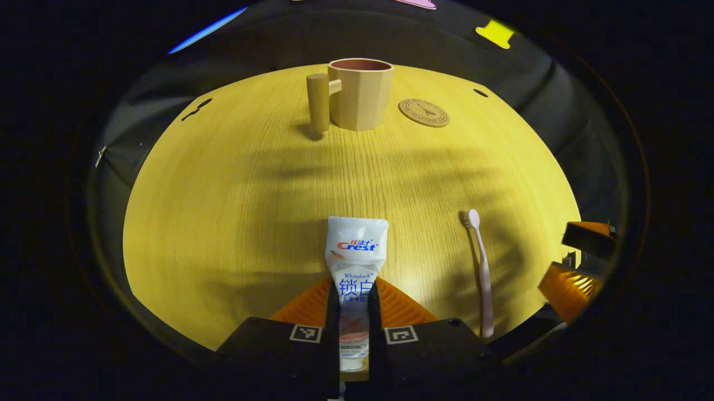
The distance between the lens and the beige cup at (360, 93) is 15.9 centimetres.
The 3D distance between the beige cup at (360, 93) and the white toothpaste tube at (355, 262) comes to 18.9 centimetres.
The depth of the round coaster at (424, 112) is 24.7 centimetres.
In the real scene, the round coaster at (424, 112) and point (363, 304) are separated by 31.2 centimetres, point to point.
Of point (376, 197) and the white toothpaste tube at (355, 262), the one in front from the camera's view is the white toothpaste tube at (355, 262).
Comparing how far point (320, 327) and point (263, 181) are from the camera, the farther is point (263, 181).
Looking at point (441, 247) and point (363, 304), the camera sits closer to point (363, 304).
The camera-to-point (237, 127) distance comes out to 22.5 centimetres.
